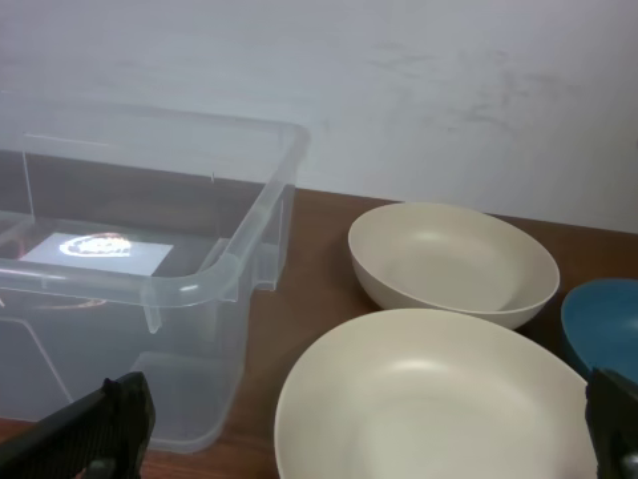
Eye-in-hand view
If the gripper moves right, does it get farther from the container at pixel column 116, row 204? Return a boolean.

True

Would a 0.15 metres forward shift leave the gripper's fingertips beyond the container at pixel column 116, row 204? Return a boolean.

False

